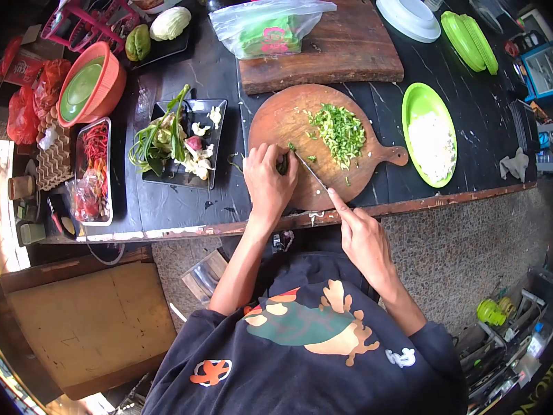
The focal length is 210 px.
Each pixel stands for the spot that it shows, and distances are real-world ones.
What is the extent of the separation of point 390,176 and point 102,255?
55.81 inches

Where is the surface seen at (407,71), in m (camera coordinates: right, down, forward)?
(0.336, -0.348, 0.383)

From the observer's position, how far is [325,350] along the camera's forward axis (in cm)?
23.4

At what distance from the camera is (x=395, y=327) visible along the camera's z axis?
25.0cm

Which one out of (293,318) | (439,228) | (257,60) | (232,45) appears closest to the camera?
(293,318)

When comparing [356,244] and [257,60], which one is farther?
[257,60]

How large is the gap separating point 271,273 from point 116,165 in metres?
0.493

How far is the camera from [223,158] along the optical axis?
0.429 metres

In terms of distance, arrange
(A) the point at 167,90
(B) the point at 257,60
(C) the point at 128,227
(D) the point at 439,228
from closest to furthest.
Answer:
(B) the point at 257,60
(A) the point at 167,90
(C) the point at 128,227
(D) the point at 439,228

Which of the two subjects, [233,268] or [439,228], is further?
[439,228]

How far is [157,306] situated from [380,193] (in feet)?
5.494

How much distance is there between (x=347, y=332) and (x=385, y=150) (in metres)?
0.352

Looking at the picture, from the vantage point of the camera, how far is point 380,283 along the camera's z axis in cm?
31.6

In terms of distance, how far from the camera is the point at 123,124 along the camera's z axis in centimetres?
43.7

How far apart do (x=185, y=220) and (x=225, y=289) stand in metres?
0.188

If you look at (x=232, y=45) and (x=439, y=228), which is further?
(x=439, y=228)

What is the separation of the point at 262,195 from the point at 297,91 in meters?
0.231

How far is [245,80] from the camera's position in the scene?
380 mm

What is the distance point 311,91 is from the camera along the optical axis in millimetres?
391

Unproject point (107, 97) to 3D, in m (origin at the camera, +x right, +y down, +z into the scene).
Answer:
(-0.439, -0.284, 0.361)

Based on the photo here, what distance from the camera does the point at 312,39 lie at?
359 mm

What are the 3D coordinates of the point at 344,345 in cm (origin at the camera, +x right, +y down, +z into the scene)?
(9.3, 18.9, 23.6)

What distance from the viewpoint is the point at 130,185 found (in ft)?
1.485
